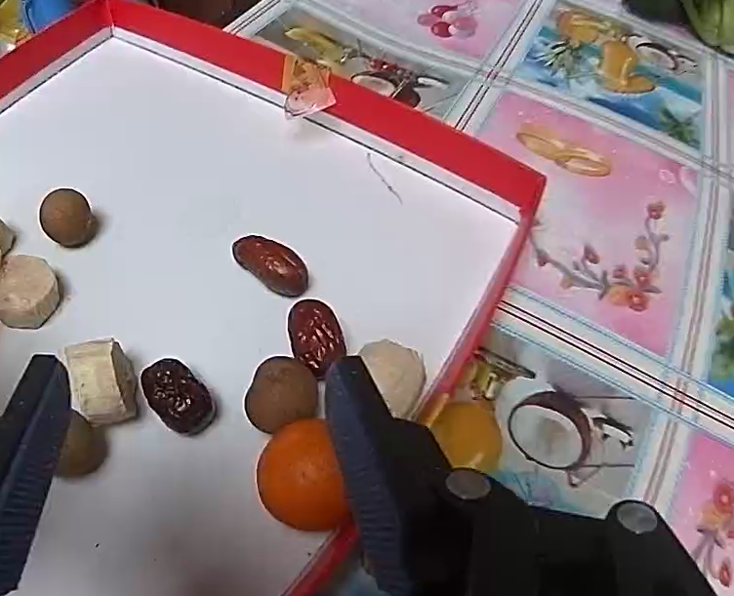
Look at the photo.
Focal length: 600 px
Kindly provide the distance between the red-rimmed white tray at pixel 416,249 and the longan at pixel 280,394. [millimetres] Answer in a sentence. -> Between the red-rimmed white tray at pixel 416,249 and the longan at pixel 280,394, the distance is 94 millimeters.
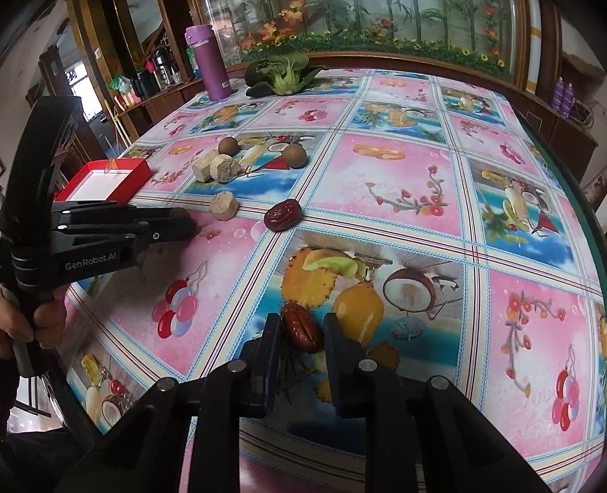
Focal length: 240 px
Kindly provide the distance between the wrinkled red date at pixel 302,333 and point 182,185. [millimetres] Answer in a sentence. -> Between the wrinkled red date at pixel 302,333 and point 182,185, the distance is 224 millimeters.
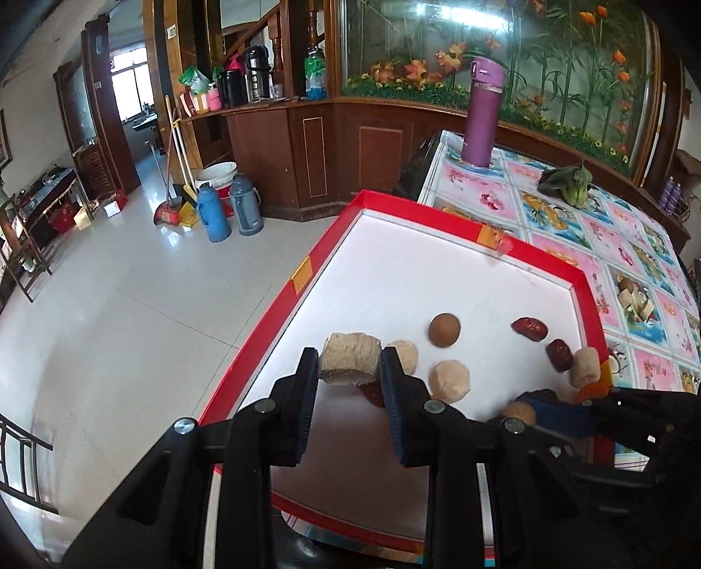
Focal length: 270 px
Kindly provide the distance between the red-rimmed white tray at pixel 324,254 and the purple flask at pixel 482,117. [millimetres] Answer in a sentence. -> Between the red-rimmed white tray at pixel 324,254 and the purple flask at pixel 482,117, the distance is 427 millimeters.
